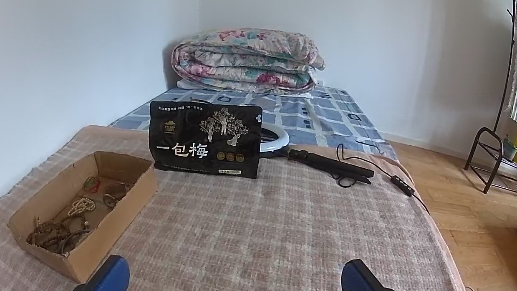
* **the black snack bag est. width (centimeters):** 14.6
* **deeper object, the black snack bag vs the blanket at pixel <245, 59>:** blanket
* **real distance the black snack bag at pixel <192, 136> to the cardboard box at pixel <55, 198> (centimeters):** 30.6
